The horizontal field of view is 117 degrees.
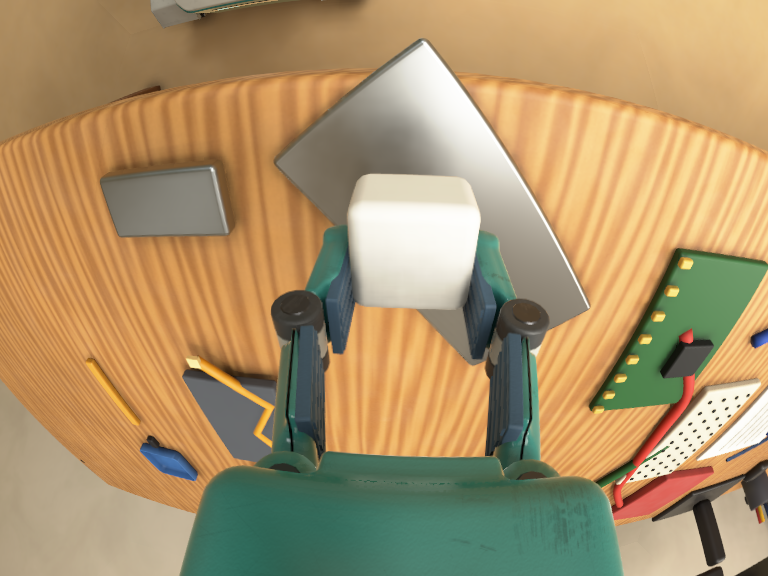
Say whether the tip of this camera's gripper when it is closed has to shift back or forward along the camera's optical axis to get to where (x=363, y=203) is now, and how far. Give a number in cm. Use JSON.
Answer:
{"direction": "back", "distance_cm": 3.0}

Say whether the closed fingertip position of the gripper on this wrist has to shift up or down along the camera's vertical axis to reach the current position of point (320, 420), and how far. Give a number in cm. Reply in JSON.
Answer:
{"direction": "down", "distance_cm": 3.8}

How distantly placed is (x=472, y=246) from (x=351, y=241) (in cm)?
3.6

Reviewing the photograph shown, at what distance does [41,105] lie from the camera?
811mm

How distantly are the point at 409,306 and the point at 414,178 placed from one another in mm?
43

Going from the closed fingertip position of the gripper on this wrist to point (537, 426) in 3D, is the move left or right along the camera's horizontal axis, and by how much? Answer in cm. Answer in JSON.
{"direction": "right", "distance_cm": 2.8}

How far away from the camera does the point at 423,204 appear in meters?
0.10

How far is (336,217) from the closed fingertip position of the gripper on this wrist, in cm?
9.9

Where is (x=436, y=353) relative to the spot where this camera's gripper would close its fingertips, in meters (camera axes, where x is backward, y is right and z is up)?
(-0.165, 0.033, -0.058)

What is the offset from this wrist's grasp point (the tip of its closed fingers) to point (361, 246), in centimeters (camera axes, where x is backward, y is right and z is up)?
(2.5, -1.6, 0.8)

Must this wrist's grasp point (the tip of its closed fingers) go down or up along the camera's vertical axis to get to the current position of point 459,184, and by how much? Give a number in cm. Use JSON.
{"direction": "up", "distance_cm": 2.9}

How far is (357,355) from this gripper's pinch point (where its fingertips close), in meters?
0.18

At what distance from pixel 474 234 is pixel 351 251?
38mm

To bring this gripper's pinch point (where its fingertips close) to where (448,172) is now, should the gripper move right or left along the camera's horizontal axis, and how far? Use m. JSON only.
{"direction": "right", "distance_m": 0.026}

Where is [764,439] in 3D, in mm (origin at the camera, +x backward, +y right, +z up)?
(-460, 824, -328)

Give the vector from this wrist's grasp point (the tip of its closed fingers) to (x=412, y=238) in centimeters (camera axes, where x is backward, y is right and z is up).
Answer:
(2.8, -0.1, 1.0)

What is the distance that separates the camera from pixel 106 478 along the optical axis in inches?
29.21

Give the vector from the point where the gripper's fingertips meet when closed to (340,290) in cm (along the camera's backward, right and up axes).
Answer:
(2.5, -2.2, -0.5)

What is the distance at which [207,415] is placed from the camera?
36.5cm

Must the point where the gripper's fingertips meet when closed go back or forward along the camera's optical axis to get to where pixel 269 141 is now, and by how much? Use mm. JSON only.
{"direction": "forward", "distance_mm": 62}
